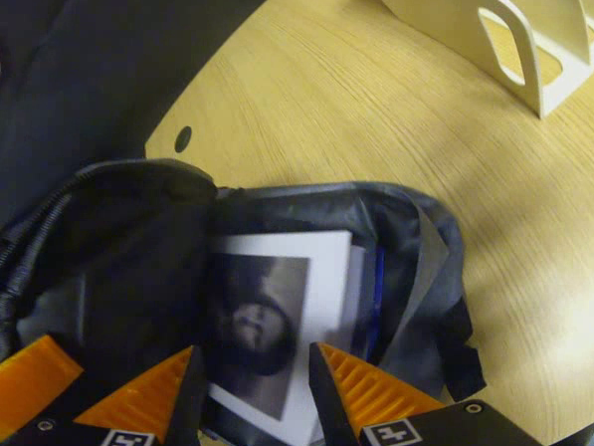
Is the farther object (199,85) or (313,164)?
(199,85)

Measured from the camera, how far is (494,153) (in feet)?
0.739

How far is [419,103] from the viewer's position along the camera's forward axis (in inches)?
10.79

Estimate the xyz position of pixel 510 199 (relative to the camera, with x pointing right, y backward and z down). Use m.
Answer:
(0.174, -0.214, -0.020)

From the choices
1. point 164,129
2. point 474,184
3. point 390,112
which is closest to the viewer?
point 474,184

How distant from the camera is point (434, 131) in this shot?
0.864 ft

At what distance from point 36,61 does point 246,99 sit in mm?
397

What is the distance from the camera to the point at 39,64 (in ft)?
1.162

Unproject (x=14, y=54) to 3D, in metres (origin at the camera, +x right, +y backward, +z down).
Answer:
(-0.460, -0.303, -0.338)

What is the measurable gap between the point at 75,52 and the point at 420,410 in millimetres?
656

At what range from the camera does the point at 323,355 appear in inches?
5.21

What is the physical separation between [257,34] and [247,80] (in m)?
0.115

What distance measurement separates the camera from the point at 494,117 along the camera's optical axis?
0.736 ft

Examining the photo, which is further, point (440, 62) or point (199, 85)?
point (199, 85)

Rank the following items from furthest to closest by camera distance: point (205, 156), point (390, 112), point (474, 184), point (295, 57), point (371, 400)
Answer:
point (205, 156) → point (295, 57) → point (390, 112) → point (474, 184) → point (371, 400)

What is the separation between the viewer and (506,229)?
0.703 feet

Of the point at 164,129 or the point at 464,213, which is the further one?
the point at 164,129

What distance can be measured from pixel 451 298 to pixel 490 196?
0.320 feet

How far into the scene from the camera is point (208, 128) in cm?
51.4

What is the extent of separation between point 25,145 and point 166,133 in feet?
1.103

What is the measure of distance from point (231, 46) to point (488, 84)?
0.473 metres

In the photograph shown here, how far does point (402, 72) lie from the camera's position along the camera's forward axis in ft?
0.939

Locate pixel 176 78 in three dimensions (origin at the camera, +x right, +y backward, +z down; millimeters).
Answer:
(-234, -558, -340)
